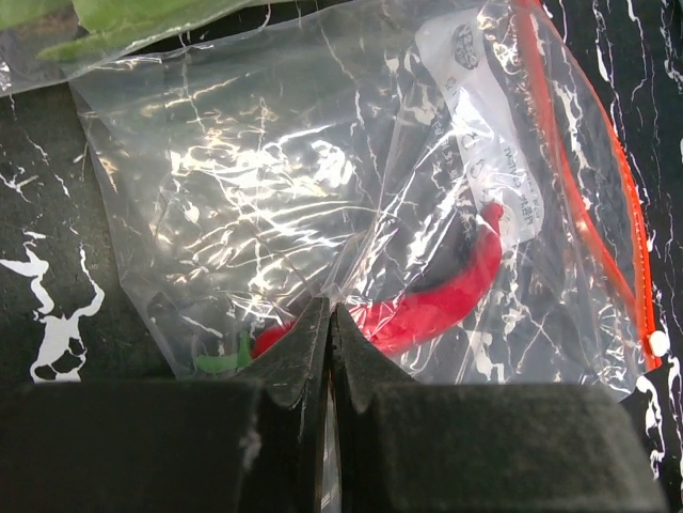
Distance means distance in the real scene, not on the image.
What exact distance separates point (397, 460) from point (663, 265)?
38.9cm

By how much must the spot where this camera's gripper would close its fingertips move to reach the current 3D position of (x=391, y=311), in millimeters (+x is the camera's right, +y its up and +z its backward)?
(28, -4, -39)

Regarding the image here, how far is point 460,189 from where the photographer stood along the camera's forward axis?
0.206 metres

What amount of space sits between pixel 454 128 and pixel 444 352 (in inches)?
4.45

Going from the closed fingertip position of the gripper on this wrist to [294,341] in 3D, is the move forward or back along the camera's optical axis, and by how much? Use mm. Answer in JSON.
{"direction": "back", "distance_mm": 45}

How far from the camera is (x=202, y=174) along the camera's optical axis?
167mm

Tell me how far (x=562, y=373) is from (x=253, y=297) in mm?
191

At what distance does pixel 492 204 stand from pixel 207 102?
0.143 metres

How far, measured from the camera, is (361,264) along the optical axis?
0.194 m

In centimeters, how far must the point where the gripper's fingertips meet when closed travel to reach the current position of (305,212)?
5.6

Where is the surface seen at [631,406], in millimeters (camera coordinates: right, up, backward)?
(210, -104, -291)

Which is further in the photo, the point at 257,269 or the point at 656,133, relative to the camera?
the point at 656,133

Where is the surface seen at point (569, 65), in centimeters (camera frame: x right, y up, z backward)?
(16.3, 13.4, -28.6)

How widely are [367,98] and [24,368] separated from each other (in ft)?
0.591

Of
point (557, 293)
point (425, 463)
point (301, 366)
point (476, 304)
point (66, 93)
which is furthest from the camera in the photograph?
point (557, 293)

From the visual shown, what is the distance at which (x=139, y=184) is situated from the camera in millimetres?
156

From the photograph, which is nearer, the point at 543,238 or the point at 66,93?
the point at 66,93

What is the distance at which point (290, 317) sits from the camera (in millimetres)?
180

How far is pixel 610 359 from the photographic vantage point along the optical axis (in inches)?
10.47

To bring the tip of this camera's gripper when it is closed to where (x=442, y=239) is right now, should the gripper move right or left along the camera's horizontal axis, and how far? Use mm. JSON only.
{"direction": "right", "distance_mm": 54}

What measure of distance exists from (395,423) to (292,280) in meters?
0.152

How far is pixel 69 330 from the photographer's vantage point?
0.143 meters

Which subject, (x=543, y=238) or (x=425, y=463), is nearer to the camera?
(x=425, y=463)

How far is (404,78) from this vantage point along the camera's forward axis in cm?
21.8

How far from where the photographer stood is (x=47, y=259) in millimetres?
141

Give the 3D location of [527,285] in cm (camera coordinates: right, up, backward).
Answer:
(11.5, -1.6, -24.8)

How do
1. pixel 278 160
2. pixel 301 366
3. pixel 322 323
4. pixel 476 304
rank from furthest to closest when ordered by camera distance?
1. pixel 476 304
2. pixel 278 160
3. pixel 322 323
4. pixel 301 366
